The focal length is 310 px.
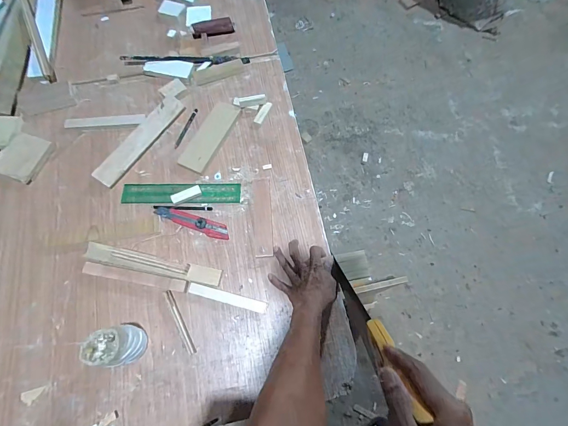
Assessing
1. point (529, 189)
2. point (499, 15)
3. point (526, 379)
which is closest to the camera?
point (526, 379)

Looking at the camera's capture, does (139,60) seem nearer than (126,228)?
No

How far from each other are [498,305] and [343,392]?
1113 mm

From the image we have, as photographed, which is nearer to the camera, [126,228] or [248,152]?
[126,228]

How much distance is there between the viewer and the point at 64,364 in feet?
1.84

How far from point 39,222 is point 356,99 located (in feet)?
5.12

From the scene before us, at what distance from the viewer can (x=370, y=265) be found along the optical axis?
1383 millimetres

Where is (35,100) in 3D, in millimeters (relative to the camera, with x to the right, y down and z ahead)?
(-601, -272, 752)

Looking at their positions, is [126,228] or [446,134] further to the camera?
[446,134]

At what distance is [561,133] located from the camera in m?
1.66

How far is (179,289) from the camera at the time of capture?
1.950ft

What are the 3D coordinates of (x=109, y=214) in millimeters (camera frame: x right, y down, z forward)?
(-366, 4, 654)

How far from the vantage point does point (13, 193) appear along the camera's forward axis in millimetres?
666

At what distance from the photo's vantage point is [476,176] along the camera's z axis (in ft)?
5.02

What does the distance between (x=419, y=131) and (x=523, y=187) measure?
1.827ft

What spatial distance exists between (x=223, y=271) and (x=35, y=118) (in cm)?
58.4

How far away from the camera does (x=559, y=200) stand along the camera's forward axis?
148.1 cm

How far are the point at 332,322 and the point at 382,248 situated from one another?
89.5 cm

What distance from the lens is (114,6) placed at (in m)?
0.87

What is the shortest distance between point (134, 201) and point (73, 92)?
34.0cm

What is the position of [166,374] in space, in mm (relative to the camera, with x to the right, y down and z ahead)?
(-209, 288, 553)

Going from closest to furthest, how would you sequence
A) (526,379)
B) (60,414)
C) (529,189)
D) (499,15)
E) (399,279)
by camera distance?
(60,414) < (399,279) < (526,379) < (529,189) < (499,15)

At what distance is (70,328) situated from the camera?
58.2 cm
